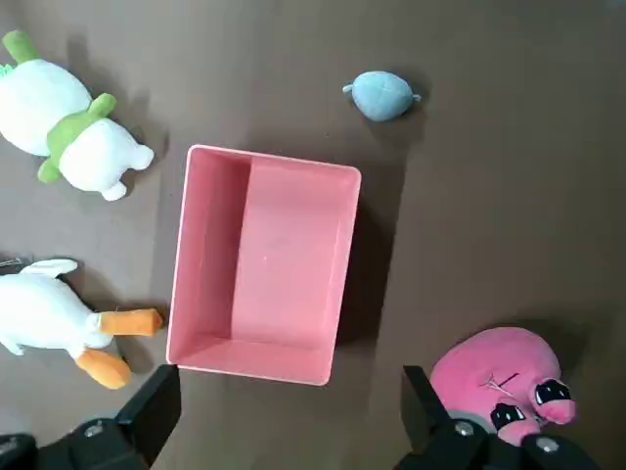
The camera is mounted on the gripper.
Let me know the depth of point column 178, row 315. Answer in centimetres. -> 55.2 cm
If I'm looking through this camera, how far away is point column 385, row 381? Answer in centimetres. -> 65.7 cm
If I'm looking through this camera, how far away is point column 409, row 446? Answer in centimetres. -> 67.0 cm
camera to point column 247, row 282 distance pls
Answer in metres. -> 0.632 m
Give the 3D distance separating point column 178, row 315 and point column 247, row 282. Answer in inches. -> 4.9 in
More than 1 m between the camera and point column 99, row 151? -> no
